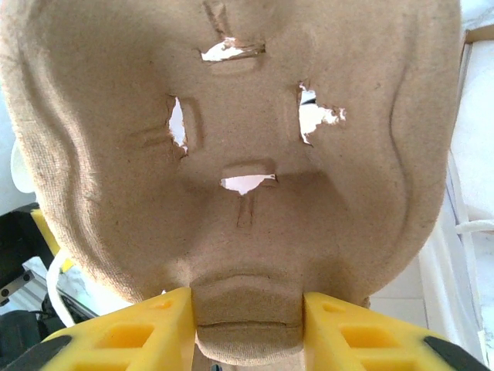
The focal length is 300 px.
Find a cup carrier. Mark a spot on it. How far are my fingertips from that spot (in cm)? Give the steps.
Where the fingertips would meet: at (248, 305), depth ≈ 9.3 cm
Cup carrier: at (247, 124), depth ≈ 11.0 cm
Ahead = object depth − fingertip depth = 11.0 − 9.3 = 1.7 cm
Right of the fingertips ≈ 0.0 cm
Down from the fingertips ≈ -5.9 cm
Distance = √(ahead² + right² + down²) = √(1.7² + 0.0² + (-5.9)²) = 6.1 cm
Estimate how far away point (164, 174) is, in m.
0.106
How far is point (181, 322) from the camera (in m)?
0.077
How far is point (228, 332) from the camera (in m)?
0.088
